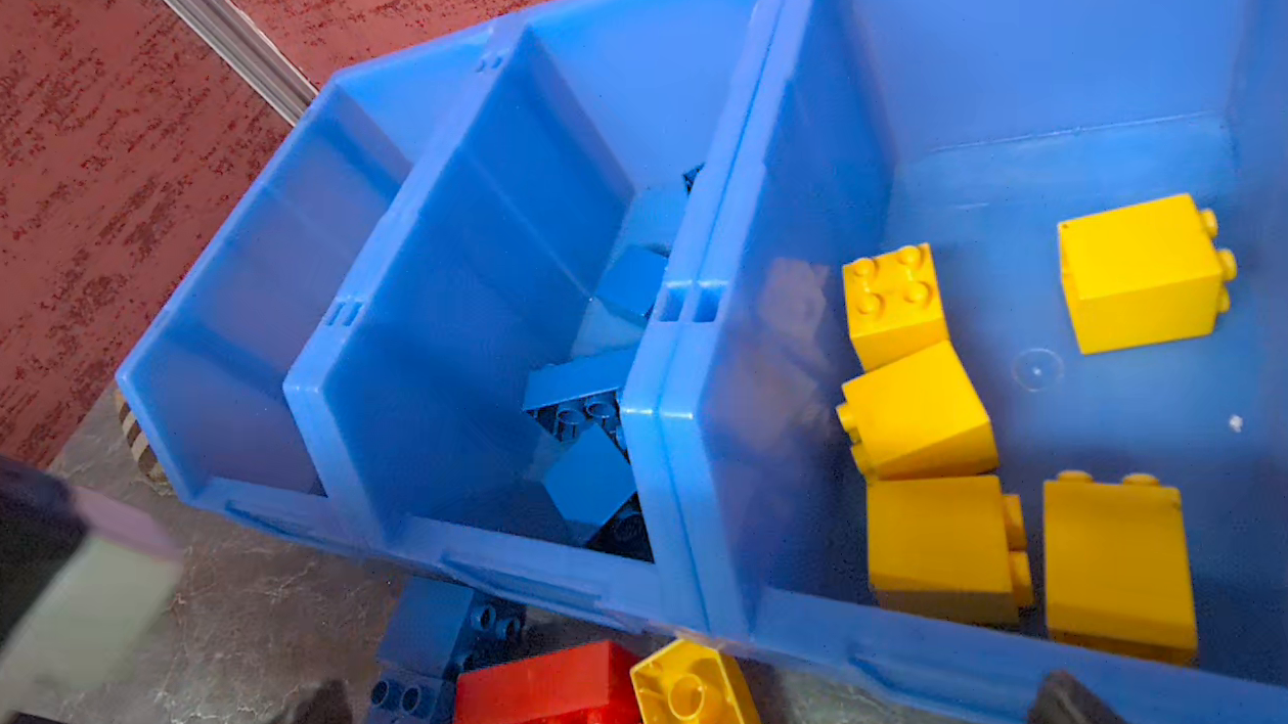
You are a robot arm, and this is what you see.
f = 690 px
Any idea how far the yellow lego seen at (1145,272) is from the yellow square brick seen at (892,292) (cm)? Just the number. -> 7.7
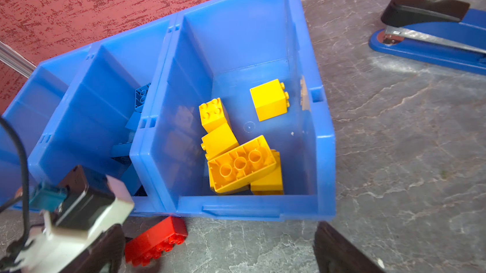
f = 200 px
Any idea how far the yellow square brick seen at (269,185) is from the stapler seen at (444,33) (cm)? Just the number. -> 24.1
